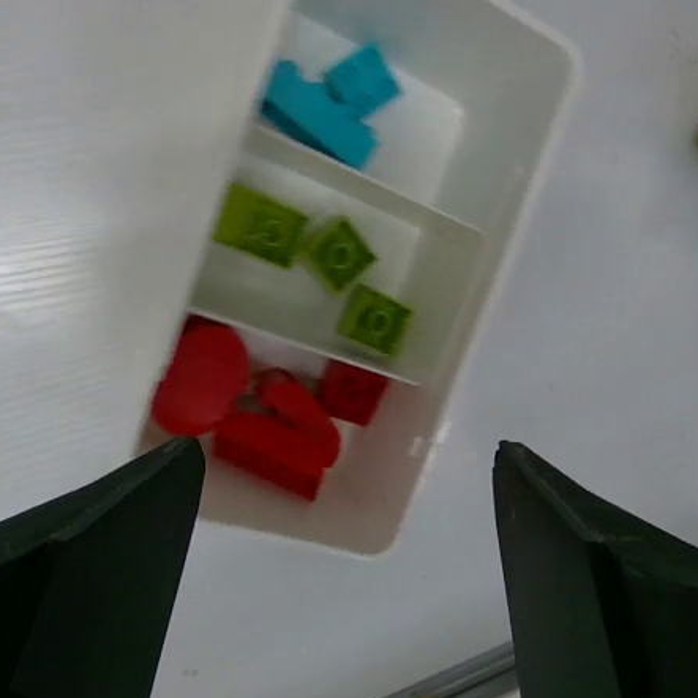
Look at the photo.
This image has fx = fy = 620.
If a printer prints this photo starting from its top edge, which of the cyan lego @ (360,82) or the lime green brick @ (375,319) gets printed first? the cyan lego
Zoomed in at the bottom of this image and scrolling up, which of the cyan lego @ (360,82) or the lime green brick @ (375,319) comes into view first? the lime green brick
